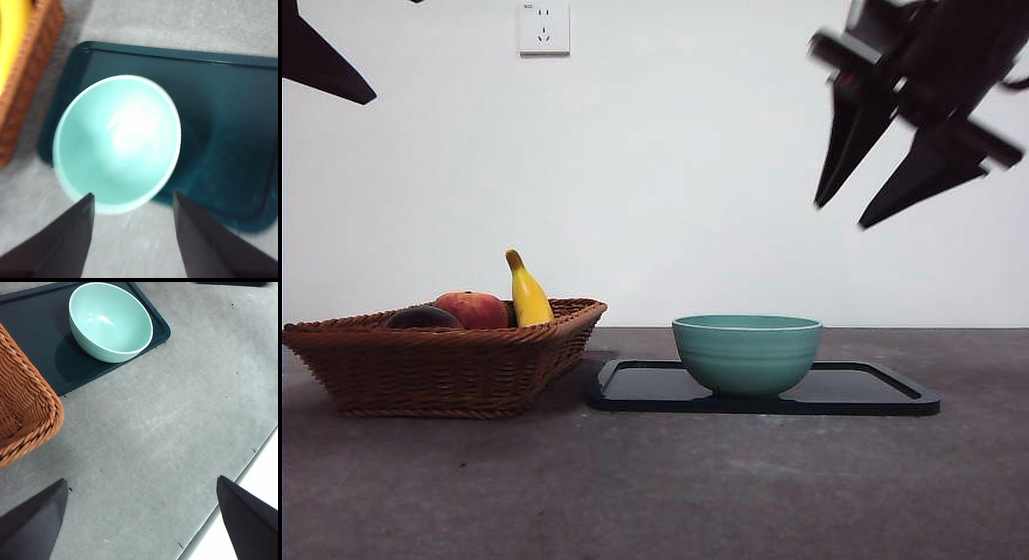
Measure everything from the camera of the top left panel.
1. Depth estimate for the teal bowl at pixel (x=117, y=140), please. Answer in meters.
0.283 m
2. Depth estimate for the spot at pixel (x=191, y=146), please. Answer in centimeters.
25.9 cm
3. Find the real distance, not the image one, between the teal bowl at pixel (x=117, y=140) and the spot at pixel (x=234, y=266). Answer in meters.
0.222 m
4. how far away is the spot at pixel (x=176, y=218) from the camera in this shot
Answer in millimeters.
111 mm
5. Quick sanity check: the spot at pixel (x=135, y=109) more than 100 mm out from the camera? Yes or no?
Yes
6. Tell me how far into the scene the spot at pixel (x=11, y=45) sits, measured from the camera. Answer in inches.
12.0 in
